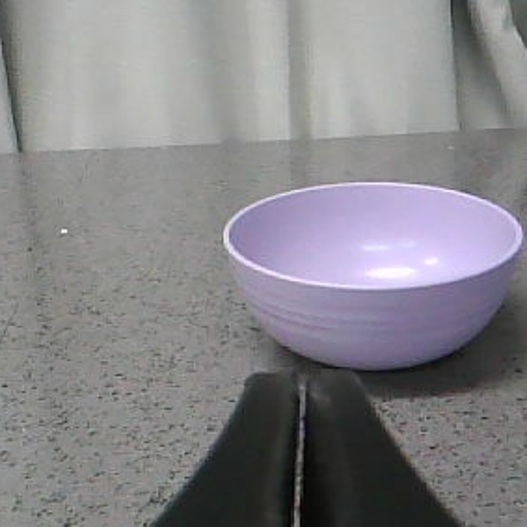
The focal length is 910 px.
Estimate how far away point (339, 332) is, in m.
0.364
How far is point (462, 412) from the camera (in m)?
0.364
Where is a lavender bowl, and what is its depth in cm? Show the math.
Position in the image: (377, 298)
Endpoints: (235, 276), (509, 276)
Apparent size = 509 - 235 = 274 px
Actual size ≈ 11.3 cm
Distance = focal length · actual size / apparent size = 910 · 11.3 / 274 = 37.5 cm
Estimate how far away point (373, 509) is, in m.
0.082
